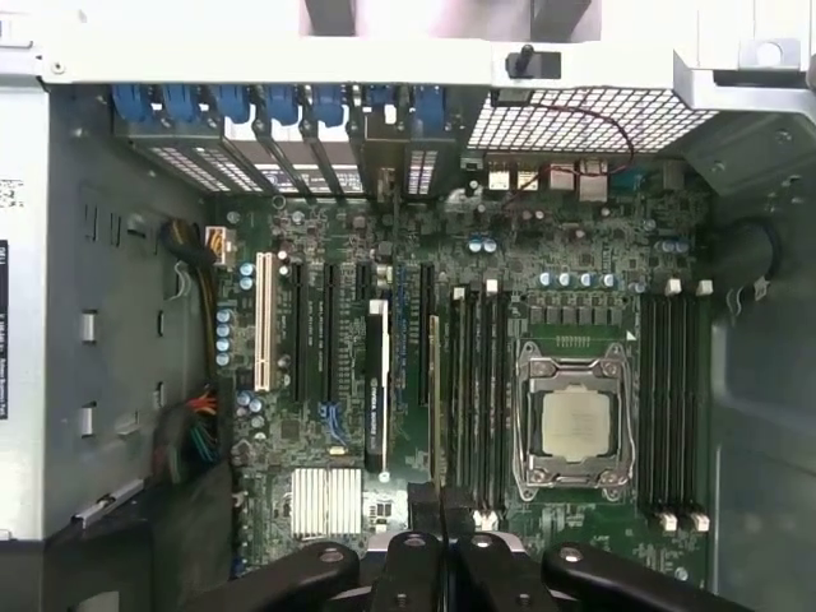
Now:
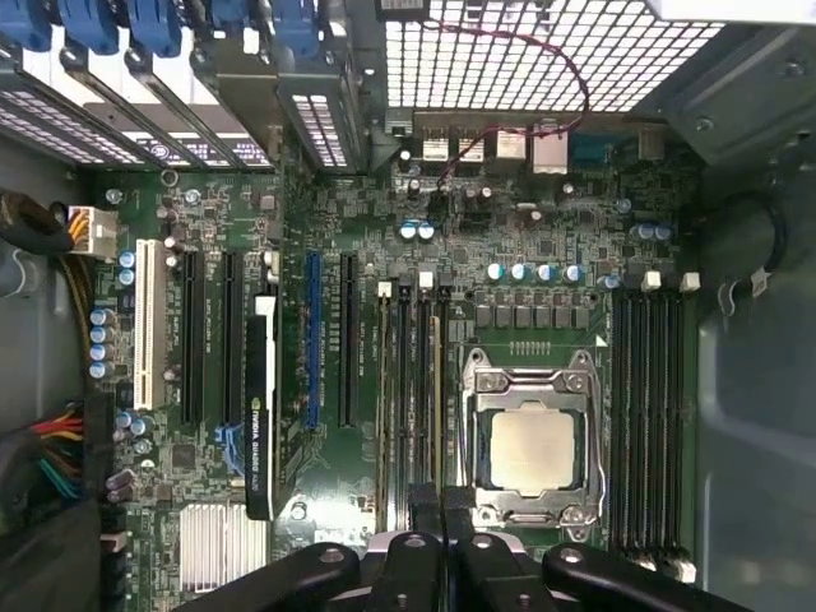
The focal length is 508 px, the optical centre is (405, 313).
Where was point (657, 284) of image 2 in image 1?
[678, 290]
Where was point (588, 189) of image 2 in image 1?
[620, 211]
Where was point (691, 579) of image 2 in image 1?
[706, 528]
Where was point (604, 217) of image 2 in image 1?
[634, 234]
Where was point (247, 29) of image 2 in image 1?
[388, 106]
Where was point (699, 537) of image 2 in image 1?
[711, 496]
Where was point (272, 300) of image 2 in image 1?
[384, 302]
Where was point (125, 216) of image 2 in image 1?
[242, 233]
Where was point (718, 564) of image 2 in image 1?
[727, 517]
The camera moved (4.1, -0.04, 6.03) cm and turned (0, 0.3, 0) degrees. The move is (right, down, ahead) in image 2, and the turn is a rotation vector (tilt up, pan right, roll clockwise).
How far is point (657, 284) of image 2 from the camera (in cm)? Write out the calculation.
Match in image 1: (678, 290)
Lens distortion: small
With the camera's turn undone = (678, 290) rotated by (0, -0.3, 0) degrees = (675, 290)
Shift in x = 675 − 657 = 18 px
Pixels from centre = 675 − 405 = 270 px
Depth = (focal length × move right − pixels from centre × move ahead) / shift = (508 × 4.1 − 270 × 6.03) / 18 = (2082.8 − 1628.1) / 18 = 454.7 / 18 = 25.3 cm
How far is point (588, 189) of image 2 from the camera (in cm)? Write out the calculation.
Match in image 1: (620, 211)
Lens distortion: small
With the camera's turn undone = (620, 211) rotated by (0, -0.3, 0) degrees = (617, 211)
Shift in x = 617 − 588 = 29 px
Pixels from centre = 617 − 405 = 212 px
Depth = (focal length × move right − pixels from centre × move ahead) / shift = (508 × 4.1 − 212 × 6.03) / 29 = (2082.8 − 1278.36) / 29 = 804.44 / 29 = 27.7 cm
